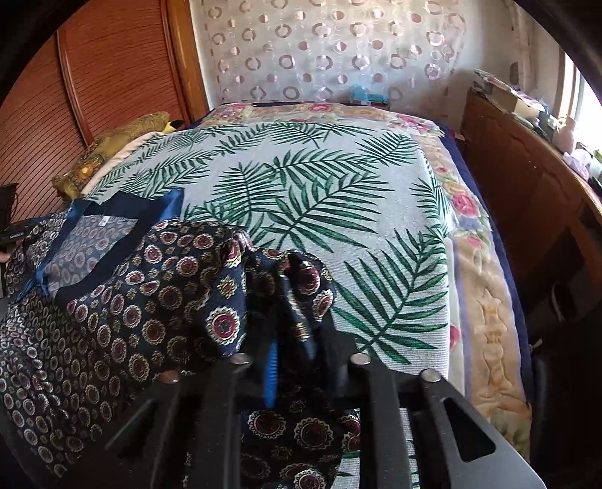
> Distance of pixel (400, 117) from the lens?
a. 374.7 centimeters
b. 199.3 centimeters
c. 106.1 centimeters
c
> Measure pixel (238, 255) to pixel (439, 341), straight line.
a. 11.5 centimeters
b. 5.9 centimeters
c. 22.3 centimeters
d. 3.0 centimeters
a
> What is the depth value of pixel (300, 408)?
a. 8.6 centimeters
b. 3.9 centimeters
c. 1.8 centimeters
a
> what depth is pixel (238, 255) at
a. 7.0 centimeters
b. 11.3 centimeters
b
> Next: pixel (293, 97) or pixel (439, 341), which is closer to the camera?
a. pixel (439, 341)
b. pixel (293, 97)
a
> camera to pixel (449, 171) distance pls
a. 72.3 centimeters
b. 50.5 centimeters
a
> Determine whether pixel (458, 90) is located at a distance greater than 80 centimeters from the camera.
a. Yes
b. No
a
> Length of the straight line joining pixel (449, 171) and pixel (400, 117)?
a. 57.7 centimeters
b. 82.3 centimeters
a
